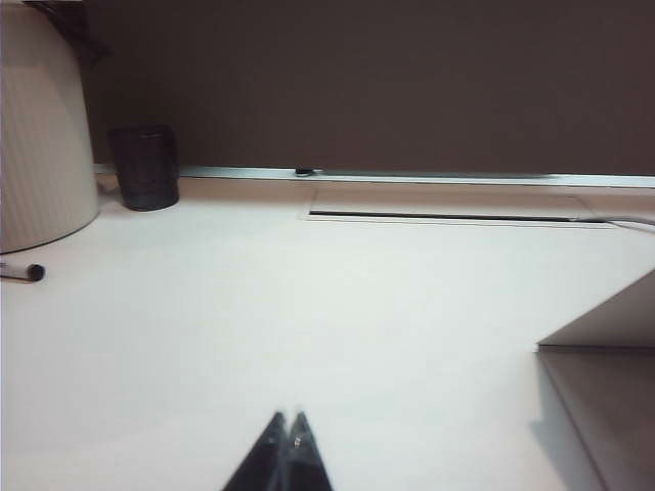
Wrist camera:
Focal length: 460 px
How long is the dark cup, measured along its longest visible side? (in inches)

4.2 in.

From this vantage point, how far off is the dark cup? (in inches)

22.9 in.

